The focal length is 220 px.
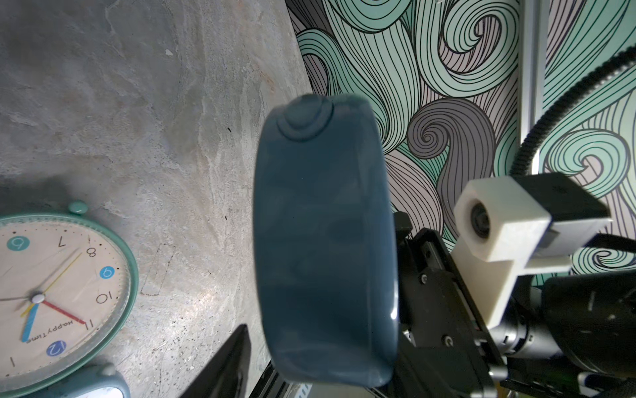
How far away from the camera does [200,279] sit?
303 mm

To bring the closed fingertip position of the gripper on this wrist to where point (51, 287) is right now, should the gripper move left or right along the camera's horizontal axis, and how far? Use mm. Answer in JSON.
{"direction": "left", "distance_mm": 215}

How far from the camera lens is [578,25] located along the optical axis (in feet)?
1.182

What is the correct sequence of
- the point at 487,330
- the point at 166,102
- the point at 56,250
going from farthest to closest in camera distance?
the point at 166,102 > the point at 56,250 > the point at 487,330

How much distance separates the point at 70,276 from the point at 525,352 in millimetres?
368

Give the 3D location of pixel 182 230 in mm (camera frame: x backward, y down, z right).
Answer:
(-289, 33, -171)

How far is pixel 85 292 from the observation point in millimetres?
197

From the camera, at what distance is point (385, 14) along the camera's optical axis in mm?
460

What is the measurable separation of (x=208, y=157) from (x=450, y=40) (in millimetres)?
497

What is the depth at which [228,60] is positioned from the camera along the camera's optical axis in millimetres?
357

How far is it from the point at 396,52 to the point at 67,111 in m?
0.546

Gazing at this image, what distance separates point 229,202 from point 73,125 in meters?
0.178

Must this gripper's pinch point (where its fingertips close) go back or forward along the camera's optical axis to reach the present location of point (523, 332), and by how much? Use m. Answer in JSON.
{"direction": "forward", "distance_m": 0.064}

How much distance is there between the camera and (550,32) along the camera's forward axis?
374 mm

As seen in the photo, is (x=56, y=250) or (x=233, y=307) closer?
(x=56, y=250)

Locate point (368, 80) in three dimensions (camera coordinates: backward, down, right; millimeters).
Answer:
(-538, -277, 133)

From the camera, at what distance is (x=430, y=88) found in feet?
1.615

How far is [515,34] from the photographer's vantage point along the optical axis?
398mm

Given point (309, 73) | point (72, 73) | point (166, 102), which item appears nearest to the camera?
point (72, 73)

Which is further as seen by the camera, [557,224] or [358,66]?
[358,66]

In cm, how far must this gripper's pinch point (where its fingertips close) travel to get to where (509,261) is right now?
10.3

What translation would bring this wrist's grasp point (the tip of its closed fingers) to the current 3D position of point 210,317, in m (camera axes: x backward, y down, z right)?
(-0.215, 0.098, -0.144)

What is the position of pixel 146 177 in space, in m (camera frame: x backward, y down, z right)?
(-0.261, -0.028, -0.196)

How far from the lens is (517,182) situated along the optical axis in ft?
0.372

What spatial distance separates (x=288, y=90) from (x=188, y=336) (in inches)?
17.25

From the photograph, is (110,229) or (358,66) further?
(358,66)
